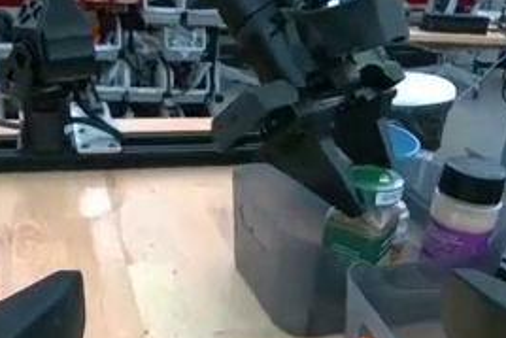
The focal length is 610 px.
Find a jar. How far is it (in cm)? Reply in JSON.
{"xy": [465, 206], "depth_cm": 43.8}
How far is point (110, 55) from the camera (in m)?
2.262
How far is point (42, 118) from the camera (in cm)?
66.3
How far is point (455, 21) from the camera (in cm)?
247.2
